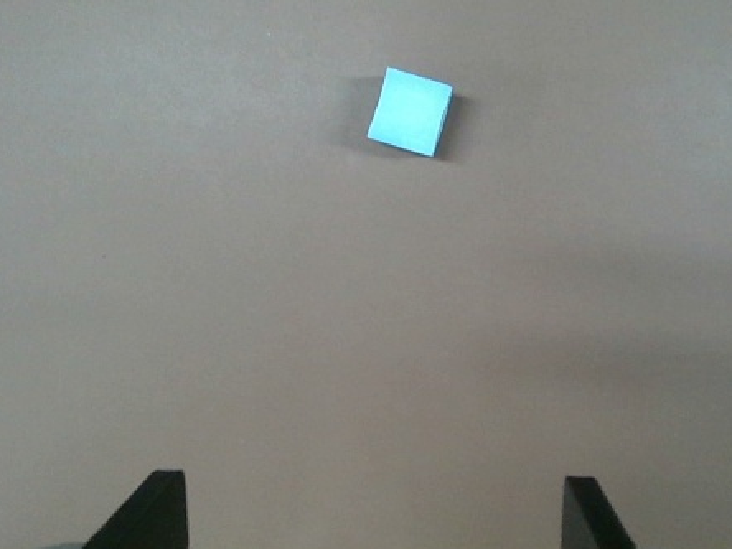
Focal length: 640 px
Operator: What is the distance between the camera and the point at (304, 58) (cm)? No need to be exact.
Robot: 60
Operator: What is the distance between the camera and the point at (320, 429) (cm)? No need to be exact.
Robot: 66
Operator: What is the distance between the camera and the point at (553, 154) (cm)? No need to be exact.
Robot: 59
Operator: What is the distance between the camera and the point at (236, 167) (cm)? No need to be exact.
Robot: 62
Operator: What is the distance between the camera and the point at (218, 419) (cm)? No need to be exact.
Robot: 67
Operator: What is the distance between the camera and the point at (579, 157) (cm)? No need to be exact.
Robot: 59
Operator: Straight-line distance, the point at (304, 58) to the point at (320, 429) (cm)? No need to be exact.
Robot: 36
